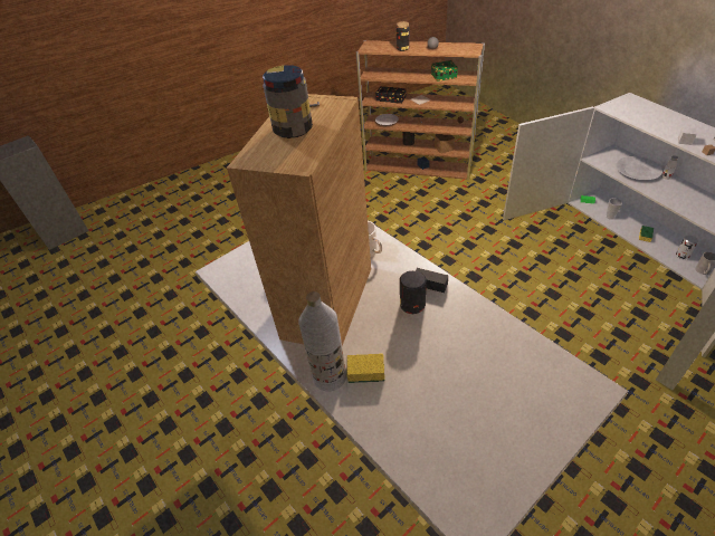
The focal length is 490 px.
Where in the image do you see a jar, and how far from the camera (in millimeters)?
(287, 101), 971 millimeters

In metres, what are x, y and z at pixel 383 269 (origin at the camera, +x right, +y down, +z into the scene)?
(0.082, 0.005, 1.533)

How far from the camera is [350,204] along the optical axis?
1209mm

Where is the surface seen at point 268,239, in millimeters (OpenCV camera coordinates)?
(-197, -63, 1085)

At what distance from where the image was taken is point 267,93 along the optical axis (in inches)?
38.34

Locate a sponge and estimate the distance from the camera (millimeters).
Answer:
(365, 367), 1237 millimeters

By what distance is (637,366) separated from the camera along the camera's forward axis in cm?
219.4

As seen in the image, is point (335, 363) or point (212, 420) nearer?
point (335, 363)

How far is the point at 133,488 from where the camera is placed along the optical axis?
1973mm

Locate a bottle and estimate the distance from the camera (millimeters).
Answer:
(323, 344), 1101 millimeters

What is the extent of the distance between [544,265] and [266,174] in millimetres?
2113

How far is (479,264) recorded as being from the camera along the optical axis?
107.27 inches

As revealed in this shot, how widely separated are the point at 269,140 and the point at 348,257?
0.368m

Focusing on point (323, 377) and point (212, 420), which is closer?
point (323, 377)

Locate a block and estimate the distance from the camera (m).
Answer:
(435,280), 1.431 m

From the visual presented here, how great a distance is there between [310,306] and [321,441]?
46.92 inches

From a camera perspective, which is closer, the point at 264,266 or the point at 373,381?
the point at 264,266

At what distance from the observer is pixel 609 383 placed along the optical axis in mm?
1196

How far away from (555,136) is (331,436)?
194.2 cm

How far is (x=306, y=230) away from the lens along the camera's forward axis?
3.383 feet

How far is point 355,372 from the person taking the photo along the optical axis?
1229 mm
